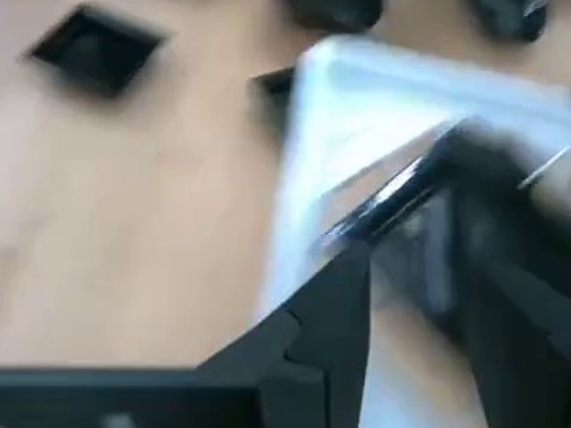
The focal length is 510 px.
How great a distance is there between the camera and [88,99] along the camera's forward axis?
1.080 feet

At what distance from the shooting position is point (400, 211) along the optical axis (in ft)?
0.465

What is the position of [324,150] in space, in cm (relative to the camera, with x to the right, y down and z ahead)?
(1.3, -2.0, 16.0)

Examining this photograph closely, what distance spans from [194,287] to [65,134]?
121 mm

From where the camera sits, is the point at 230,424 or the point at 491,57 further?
the point at 491,57

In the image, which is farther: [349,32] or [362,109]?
[349,32]

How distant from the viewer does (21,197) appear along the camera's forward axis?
0.288 metres

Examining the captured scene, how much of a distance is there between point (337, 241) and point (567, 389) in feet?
0.260

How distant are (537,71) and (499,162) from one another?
318 mm

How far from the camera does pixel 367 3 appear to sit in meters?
0.403

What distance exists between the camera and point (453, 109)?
172 mm

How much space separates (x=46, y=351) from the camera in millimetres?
252

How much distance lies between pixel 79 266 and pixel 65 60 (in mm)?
136

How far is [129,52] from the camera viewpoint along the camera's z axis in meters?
0.341

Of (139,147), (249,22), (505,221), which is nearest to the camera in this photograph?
(505,221)

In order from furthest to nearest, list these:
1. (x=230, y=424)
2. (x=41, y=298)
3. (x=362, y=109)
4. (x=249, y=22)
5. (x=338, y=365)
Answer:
(x=249, y=22) > (x=41, y=298) > (x=362, y=109) > (x=338, y=365) > (x=230, y=424)

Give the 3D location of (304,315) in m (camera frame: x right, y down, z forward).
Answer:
(0.003, 0.014, 0.072)

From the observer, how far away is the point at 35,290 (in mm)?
265

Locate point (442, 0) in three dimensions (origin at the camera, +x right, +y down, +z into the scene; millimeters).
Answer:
(142, -194, 439)

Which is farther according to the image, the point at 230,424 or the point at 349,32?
the point at 349,32

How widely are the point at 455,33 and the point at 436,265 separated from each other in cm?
34.5

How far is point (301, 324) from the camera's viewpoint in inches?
2.75

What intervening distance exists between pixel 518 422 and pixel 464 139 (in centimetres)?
10.4
